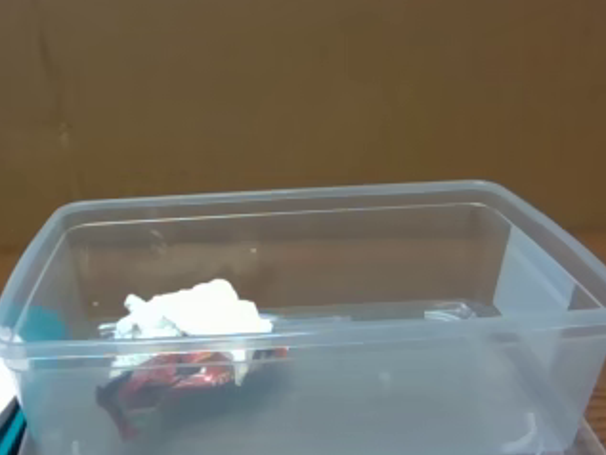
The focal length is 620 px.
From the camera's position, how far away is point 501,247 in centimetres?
43.7

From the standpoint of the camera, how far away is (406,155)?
2.009 ft

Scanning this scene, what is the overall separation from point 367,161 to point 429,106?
0.07 metres

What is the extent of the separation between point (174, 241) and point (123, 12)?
0.23 m

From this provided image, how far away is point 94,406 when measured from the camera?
0.29 meters

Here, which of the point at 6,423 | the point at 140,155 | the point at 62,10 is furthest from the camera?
the point at 140,155

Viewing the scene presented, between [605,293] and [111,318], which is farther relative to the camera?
[111,318]

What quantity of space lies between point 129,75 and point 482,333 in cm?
40.2

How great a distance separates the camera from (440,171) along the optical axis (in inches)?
24.50

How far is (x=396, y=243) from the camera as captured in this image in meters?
0.47

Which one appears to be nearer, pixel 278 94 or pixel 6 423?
pixel 6 423

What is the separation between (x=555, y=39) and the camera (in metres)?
0.58

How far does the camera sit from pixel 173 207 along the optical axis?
433 mm

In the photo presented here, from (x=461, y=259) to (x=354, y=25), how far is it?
0.23 meters

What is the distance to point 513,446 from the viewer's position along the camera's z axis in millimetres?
337

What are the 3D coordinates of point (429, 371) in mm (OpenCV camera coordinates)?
(60, 69, 301)

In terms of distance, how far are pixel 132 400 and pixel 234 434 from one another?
0.06 meters

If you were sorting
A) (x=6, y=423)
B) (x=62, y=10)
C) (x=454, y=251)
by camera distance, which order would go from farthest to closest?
(x=62, y=10) > (x=454, y=251) > (x=6, y=423)

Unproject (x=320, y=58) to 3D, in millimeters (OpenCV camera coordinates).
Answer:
(14, -150, 567)

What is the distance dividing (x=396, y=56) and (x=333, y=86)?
0.199ft

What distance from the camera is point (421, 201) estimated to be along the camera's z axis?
17.91 inches

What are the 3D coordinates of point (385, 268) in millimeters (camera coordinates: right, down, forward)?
(60, 31, 474)

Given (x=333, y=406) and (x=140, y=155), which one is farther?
(x=140, y=155)
